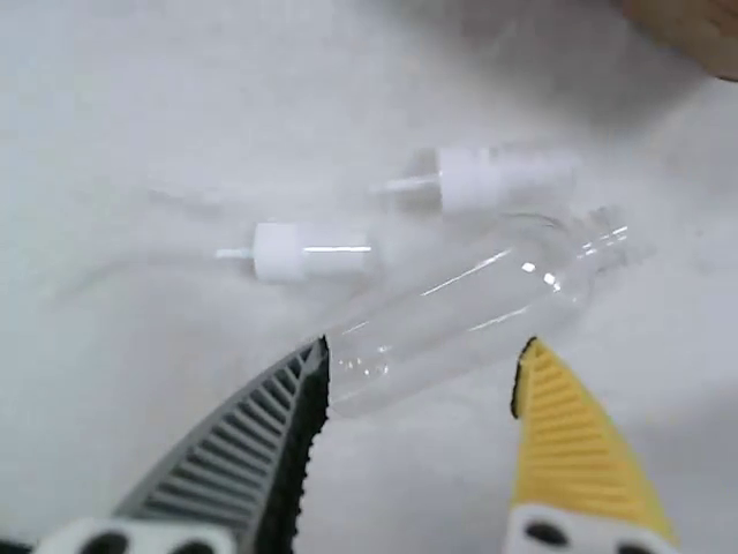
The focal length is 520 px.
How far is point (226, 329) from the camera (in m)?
0.224
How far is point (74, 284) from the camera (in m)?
0.229
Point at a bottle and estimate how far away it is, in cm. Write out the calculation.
Location: (521, 279)
Edge pixels: (447, 258), (503, 358)
Size in the image = sqrt((503 - 447)^2 + (358 - 258)^2) = 115 px
True size ≈ 4.6 cm
Distance from the camera = focal length * true size / size in the image = 520 * 4.6 / 115 = 20.8 cm
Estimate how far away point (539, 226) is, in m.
0.189
